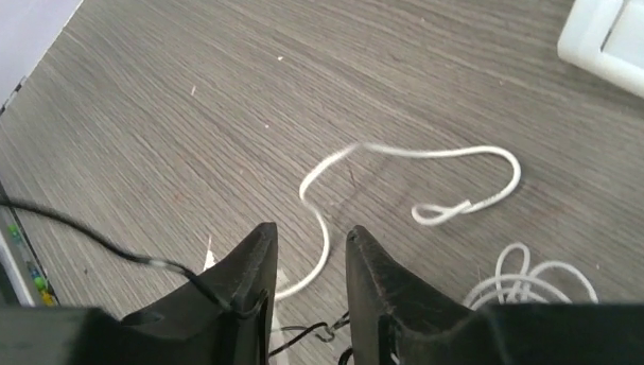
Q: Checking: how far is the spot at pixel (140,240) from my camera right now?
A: 28.7 cm.
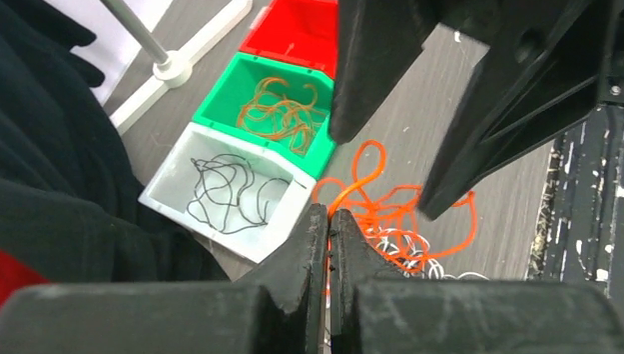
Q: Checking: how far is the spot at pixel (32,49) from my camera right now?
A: 53.8 cm.
